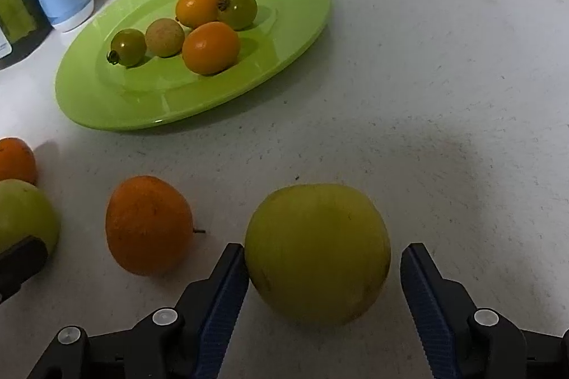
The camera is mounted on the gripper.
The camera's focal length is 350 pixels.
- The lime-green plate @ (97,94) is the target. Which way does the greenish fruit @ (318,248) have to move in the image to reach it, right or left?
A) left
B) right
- A) left
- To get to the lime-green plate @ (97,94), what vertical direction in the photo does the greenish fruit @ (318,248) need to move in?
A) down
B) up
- B) up
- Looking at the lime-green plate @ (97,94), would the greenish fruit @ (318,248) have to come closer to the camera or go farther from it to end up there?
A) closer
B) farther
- B) farther
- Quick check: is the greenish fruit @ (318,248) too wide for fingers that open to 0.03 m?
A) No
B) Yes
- B) Yes
